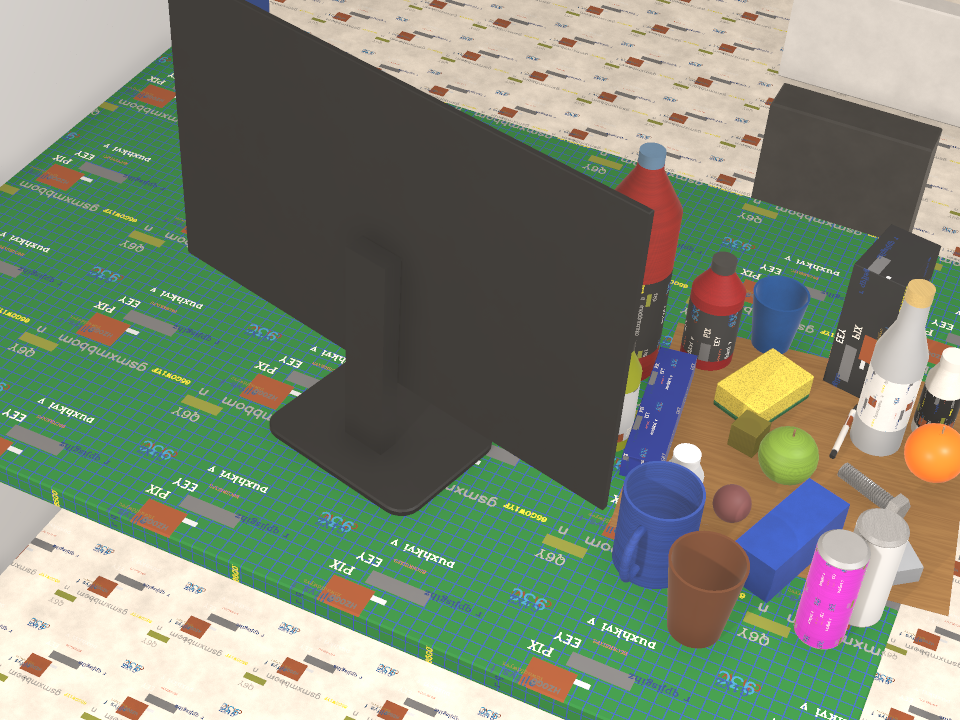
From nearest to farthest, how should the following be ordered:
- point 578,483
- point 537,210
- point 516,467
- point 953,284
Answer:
1. point 537,210
2. point 578,483
3. point 516,467
4. point 953,284

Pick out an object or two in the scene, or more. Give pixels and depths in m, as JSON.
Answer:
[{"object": "can", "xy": [831, 588], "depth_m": 1.612}]

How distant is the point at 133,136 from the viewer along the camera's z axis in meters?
2.29

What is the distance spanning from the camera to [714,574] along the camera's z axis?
167.8cm

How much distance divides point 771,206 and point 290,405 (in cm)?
76.9

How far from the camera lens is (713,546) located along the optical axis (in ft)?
5.45

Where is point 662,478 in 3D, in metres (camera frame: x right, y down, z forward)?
(0.195, 0.126, 1.732)

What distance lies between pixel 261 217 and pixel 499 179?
387 mm

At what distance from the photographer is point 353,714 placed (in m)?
2.36

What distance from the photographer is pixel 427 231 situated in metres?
1.62

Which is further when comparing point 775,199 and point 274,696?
point 775,199

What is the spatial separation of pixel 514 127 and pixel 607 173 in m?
0.17

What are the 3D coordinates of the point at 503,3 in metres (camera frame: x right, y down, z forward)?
(0.056, -0.856, 3.899)

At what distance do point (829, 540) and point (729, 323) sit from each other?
401 millimetres

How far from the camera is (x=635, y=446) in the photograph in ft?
6.02

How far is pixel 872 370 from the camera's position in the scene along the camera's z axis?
183.6cm

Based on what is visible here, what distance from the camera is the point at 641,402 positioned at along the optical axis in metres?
1.89

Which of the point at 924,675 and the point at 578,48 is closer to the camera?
the point at 924,675
